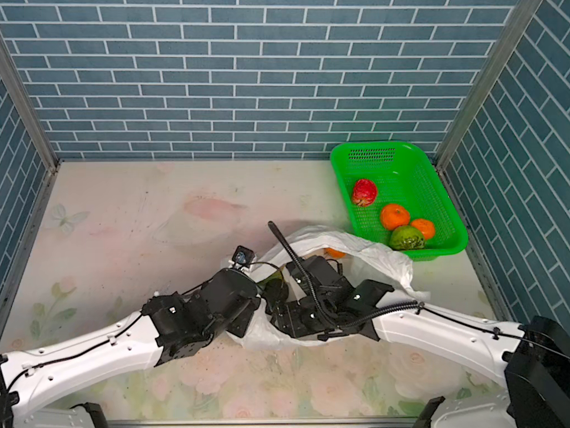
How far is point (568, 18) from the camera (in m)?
0.82
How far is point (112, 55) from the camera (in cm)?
100.7
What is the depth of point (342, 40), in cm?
98.3
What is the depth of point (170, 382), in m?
0.84
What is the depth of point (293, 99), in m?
1.12
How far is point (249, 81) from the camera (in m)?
1.06
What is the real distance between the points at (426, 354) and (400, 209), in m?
0.35
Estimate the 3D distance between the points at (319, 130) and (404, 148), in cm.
24.3
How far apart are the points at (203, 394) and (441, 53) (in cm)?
96.4
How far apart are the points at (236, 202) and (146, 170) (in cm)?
30.0
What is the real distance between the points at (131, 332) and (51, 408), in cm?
18.6
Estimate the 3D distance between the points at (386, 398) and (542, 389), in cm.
44.3
